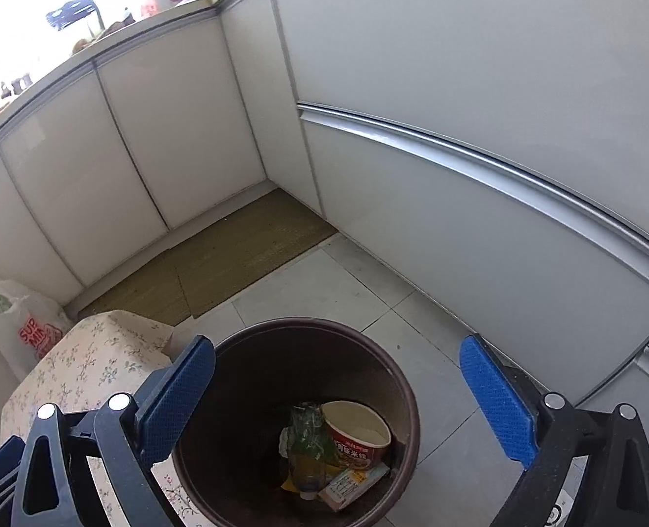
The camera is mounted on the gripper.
Is it the case that the spot at pixel (262, 296) is closer to the camera than the bin at (408, 401)? True or false?
false
Give me the range from the camera to the spot at pixel (237, 153).
Roughly 95.1 centimeters.
How far do you reckon the bin at (408, 401) is from the spot at pixel (593, 236)?
About 24.4 centimeters apart.
how far away is the spot at pixel (302, 88) from the camera in this shot
It's roughly 53.4 centimeters from the lens.
The spot at pixel (593, 236) or the spot at pixel (272, 10), farther from camera?
the spot at pixel (272, 10)
Distance, the spot at pixel (269, 3) to the spot at pixel (272, 10)?
Roughly 2.0 centimeters.
The spot at pixel (269, 3) and the spot at pixel (218, 409): which of them is farther from the lens?
The spot at pixel (269, 3), by depth.
